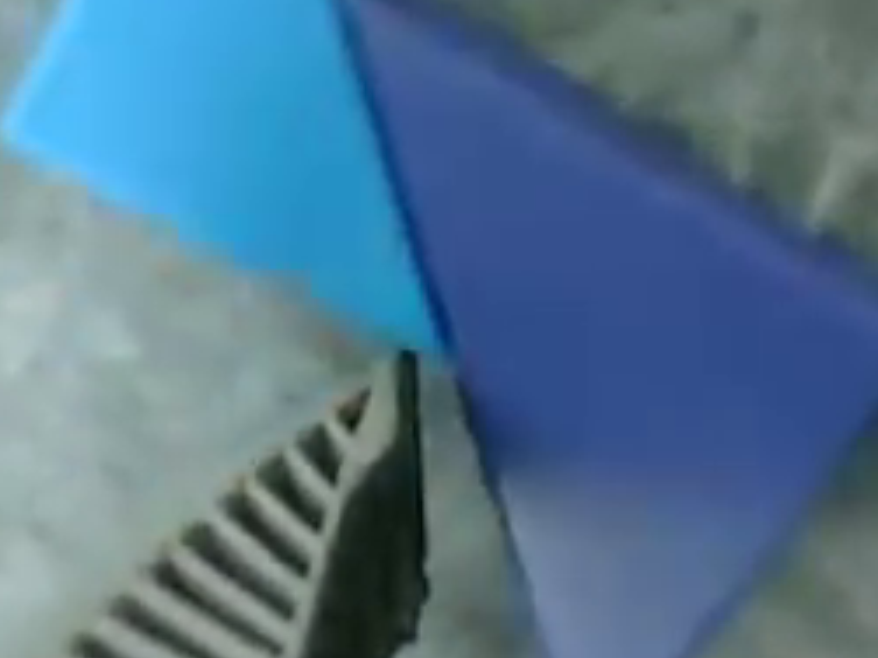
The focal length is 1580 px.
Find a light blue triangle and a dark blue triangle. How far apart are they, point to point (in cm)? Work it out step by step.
Light blue triangle: at (208, 57), depth ≈ 10.8 cm
Dark blue triangle: at (627, 390), depth ≈ 11.7 cm
Difference across the image ≈ 3.7 cm
Depth difference = 11.7 − 10.8 = 0.9 cm
Total distance = √(difference across the image² + depth difference²) = √(3.7² + 0.9²) = 3.8 cm
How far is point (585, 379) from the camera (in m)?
0.12
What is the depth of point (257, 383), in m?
0.12
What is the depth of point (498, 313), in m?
0.12
